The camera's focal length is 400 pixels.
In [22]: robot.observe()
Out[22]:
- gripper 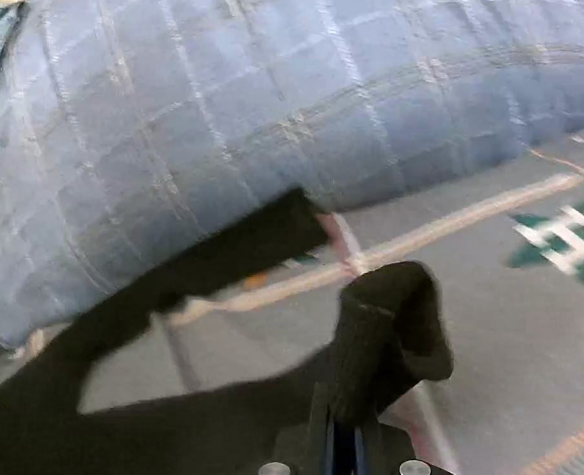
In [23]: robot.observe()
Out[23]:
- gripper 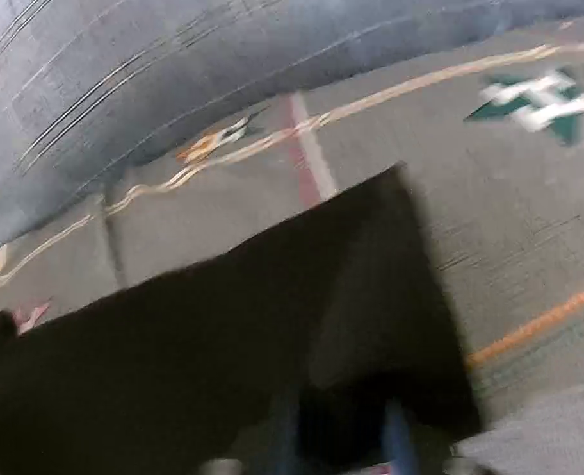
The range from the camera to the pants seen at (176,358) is 156mm.
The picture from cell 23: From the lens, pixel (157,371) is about 156mm away.
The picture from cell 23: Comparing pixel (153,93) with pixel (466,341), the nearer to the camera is pixel (466,341).
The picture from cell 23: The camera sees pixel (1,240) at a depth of 462mm.
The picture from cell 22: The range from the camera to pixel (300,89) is 393mm.
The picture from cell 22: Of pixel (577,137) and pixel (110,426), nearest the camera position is pixel (110,426).
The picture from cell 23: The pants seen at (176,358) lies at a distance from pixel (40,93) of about 404mm.
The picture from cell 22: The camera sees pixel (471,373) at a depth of 191mm.
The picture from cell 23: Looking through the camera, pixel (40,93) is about 375mm away.
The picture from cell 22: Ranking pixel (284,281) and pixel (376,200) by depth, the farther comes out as pixel (376,200).
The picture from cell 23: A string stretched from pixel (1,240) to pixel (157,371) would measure 483mm.
